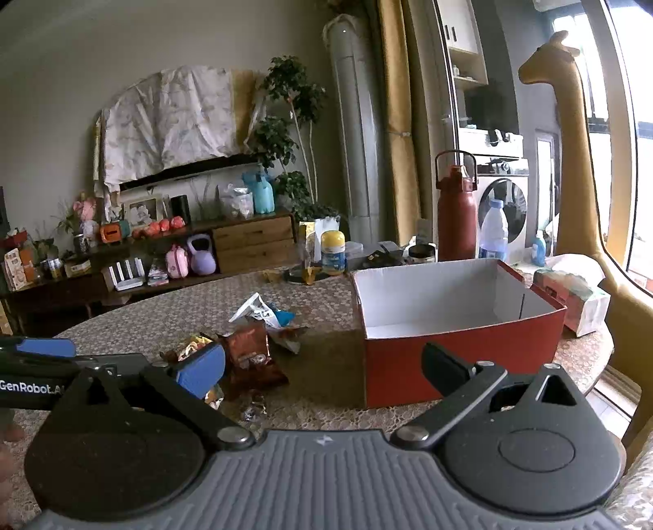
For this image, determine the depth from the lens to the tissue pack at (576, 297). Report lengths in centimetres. 39
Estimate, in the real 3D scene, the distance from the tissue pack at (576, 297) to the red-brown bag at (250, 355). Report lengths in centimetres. 54
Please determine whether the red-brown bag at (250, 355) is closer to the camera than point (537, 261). Yep.
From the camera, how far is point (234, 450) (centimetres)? 5
